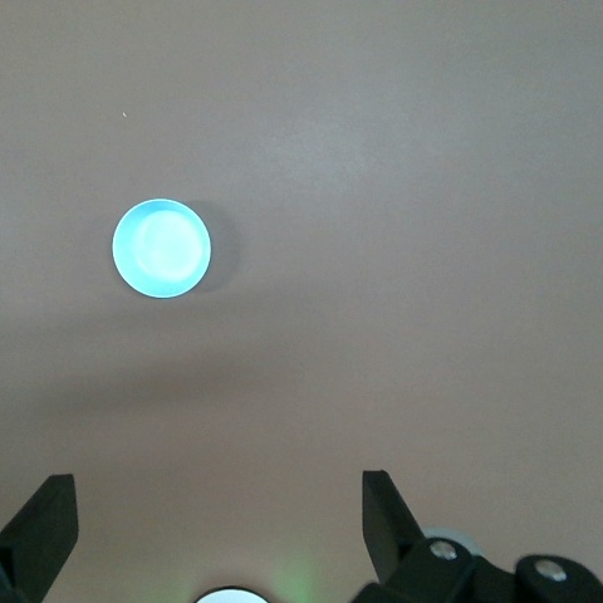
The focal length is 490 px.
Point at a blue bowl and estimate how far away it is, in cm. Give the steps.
Pixel: (161, 241)
Opposite edges: (126, 213), (197, 283)
Size in the image = √((197 − 126)² + (283 − 213)²) = 100 px
Real size ≈ 12.2 cm
Distance = focal length × real size ÷ size in the image = 490 × 12.2 ÷ 100 = 59.8 cm
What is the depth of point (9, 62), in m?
0.601
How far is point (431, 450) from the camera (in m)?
0.672
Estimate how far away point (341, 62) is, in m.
0.594
